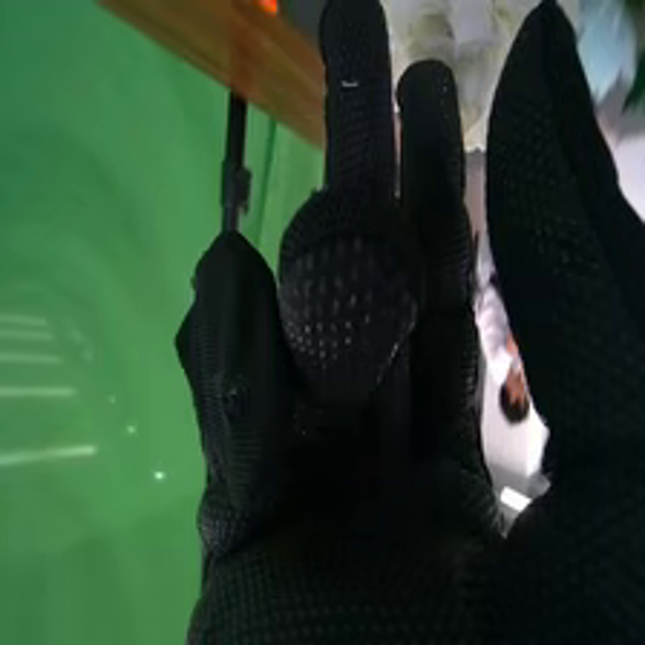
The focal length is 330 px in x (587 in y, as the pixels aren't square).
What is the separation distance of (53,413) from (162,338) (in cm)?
30.9

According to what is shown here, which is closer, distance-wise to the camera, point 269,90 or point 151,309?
point 269,90

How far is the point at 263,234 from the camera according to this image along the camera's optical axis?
1299mm

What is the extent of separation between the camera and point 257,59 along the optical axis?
0.281 metres

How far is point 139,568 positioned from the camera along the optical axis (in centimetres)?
107.9

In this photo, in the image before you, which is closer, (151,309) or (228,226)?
(228,226)

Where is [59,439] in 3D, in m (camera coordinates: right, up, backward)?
(-0.737, -0.185, -0.890)

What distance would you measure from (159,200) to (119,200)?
0.373ft

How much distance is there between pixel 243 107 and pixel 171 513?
41.07 inches

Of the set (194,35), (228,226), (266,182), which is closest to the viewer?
(194,35)

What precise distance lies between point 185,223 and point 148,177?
5.52 inches

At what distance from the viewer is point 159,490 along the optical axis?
3.666 feet

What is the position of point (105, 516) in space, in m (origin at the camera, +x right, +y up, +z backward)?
(-0.676, -0.339, -0.988)

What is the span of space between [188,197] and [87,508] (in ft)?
2.013

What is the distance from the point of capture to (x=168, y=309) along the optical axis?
3.611ft

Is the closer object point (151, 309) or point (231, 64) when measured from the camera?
point (231, 64)

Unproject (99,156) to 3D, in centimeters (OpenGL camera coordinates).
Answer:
(-63.3, 25.7, -90.1)

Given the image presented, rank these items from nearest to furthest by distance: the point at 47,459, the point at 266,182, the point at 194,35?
the point at 194,35 < the point at 47,459 < the point at 266,182

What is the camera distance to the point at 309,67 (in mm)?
280

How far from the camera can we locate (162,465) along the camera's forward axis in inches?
44.22

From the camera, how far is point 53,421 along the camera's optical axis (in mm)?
881

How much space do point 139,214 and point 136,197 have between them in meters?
0.031

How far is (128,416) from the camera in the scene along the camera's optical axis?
1.029 m
